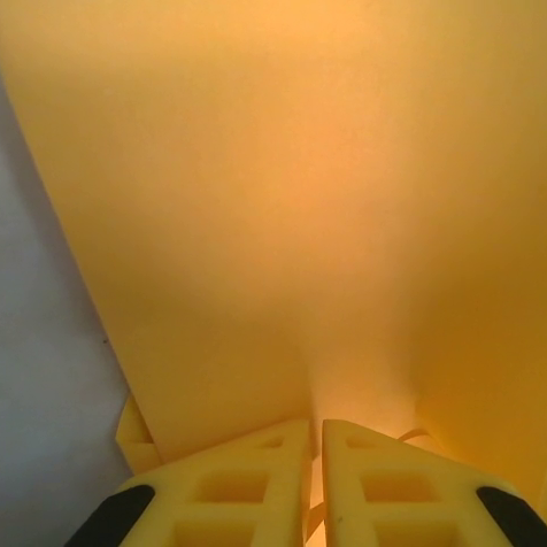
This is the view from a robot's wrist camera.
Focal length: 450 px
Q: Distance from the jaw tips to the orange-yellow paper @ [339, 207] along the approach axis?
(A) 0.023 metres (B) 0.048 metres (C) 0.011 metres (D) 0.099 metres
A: C
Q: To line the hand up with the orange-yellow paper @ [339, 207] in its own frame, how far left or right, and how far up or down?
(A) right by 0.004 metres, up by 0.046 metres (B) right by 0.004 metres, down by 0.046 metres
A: A
